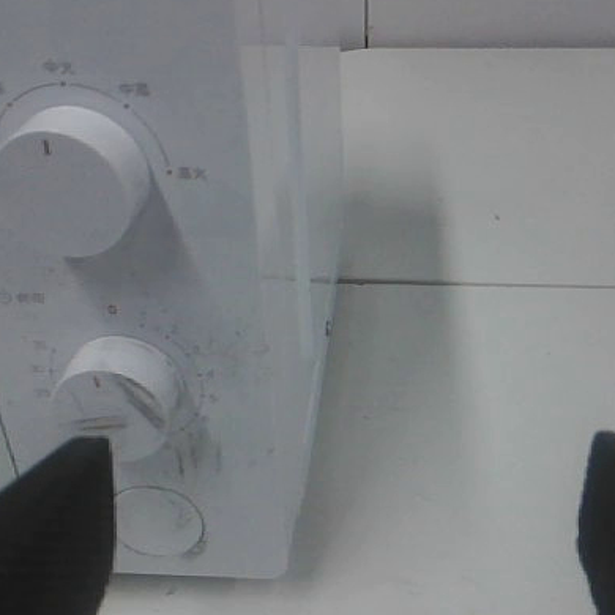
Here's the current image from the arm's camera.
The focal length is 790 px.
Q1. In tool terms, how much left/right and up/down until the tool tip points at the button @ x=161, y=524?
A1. Left 6.5 cm and down 11.1 cm

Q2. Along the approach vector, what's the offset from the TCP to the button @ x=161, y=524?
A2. ~13.7 cm

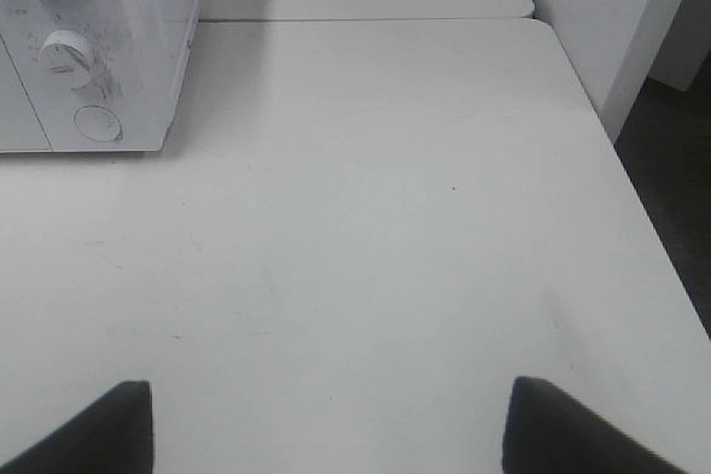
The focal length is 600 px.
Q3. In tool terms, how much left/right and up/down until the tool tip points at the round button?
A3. Left 17.8 cm and up 0.6 cm

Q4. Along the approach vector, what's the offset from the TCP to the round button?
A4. ~40.2 cm

